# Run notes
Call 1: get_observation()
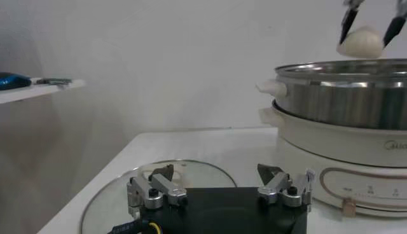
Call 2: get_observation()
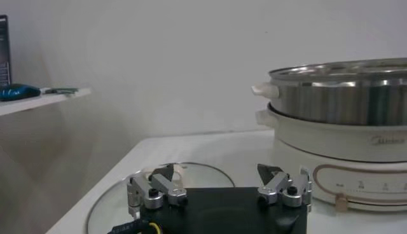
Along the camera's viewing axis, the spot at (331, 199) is 13 in out.
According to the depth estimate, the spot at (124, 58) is 29 in from the camera.
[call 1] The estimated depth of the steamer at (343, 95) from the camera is 11 in.
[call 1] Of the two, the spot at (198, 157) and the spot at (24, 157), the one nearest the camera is the spot at (198, 157).
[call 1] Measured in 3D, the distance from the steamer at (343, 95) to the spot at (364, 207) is 7 in.
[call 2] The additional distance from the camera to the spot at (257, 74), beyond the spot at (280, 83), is 13 in.
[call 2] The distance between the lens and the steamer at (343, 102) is 11 in.
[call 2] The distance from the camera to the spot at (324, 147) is 13 in.
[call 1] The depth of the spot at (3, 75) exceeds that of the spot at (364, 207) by 6 in.
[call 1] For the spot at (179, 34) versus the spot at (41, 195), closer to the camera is the spot at (179, 34).
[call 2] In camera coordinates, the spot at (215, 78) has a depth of 28 in.
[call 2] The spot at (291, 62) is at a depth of 27 in.
